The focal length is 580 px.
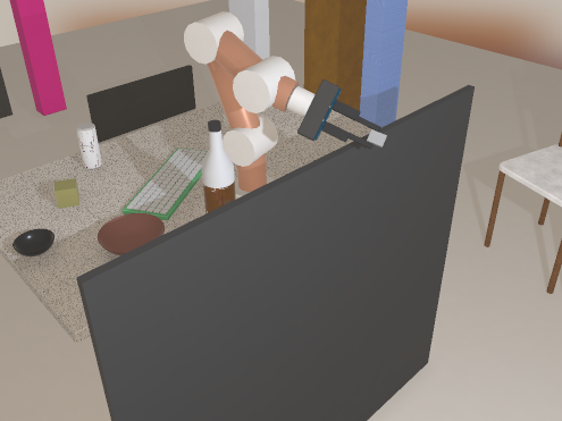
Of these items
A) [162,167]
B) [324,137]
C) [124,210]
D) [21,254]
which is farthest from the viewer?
[324,137]

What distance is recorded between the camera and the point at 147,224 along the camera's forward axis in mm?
1464

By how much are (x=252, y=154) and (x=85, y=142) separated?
1.783 ft

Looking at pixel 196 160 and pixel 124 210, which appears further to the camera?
pixel 196 160

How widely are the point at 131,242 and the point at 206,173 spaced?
26.7cm

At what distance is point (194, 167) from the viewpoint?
67.14 inches

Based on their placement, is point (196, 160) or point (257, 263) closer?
point (257, 263)

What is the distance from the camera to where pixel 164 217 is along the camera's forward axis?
150.5cm

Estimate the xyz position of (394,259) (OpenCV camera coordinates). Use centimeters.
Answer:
(33.5, 14.3, 172.3)

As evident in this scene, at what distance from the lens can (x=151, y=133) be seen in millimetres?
1926

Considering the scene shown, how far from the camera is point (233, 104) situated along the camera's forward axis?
1.43 meters

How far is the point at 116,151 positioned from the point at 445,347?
147.5cm

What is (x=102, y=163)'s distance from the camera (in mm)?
1759

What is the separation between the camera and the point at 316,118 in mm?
1299

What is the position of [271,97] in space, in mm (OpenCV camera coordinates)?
(-20, -251, 1272)

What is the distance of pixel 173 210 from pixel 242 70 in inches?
17.50

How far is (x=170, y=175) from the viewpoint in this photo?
1.67m
